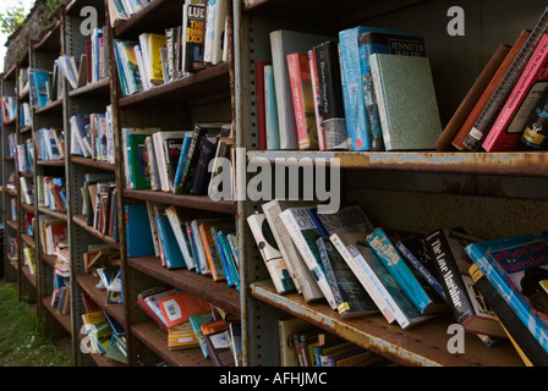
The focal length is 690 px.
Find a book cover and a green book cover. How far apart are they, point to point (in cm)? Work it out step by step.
Book cover: pixel (367, 78), depth ~ 141.8 cm
Green book cover: pixel (406, 102), depth ~ 141.1 cm
Gap in the image plane ~ 9.3 cm
Depth gap = 141.8 - 141.1 = 0.7 cm
Total distance = sqrt(gap in the image plane**2 + depth gap**2) = sqrt(9.3**2 + 0.7**2) = 9.3 cm
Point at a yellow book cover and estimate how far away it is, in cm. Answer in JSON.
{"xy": [155, 58], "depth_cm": 226.2}
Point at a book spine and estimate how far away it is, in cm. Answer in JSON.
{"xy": [354, 92], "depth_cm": 145.0}
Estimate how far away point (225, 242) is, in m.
2.01
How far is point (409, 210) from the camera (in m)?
1.77
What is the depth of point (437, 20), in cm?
164.2
